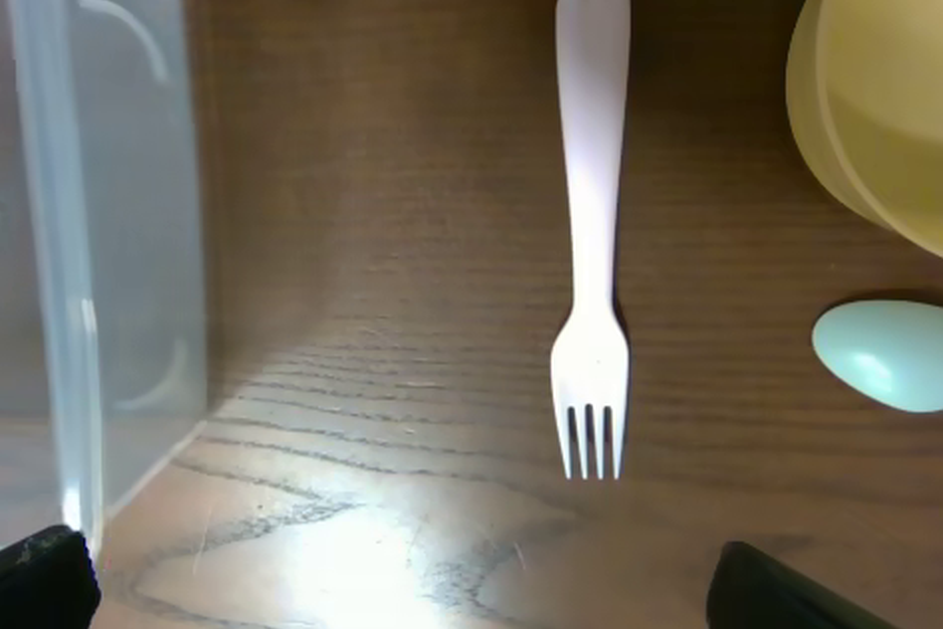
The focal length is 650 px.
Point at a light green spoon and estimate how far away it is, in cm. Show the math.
Pixel: (914, 365)
Endpoints: (922, 413), (924, 303)
Span in pixels = sqrt((924 - 922)^2 + (413 - 303)^2) = 110 px
Actual span ≈ 3.5 cm
Depth = focal length * actual span / span in pixels = 650 * 3.5 / 110 = 20.7 cm
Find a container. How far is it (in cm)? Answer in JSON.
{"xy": [60, 233], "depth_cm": 24.0}
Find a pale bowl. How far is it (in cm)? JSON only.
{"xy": [914, 116], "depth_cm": 19.2}
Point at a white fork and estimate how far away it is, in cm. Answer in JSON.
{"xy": [591, 275], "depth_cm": 21.1}
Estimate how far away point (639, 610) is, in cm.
23.7
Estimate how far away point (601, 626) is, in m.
0.240
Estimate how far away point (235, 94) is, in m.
0.222
